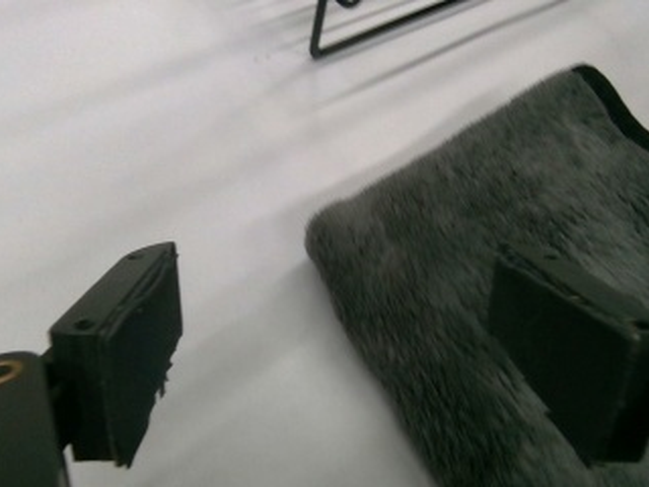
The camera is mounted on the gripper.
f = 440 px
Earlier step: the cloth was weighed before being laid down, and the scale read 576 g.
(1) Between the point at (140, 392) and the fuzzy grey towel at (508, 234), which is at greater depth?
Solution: fuzzy grey towel at (508, 234)
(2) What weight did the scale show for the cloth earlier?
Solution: The scale showed 576 g.
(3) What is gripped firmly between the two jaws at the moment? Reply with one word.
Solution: Nothing
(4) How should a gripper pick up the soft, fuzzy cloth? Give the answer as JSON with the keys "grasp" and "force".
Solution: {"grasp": "pinch a corner or edge and lift slowly", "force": "gentle but firm enough not to slip"}
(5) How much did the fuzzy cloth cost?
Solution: I can't tell the cloth's price from a photo.
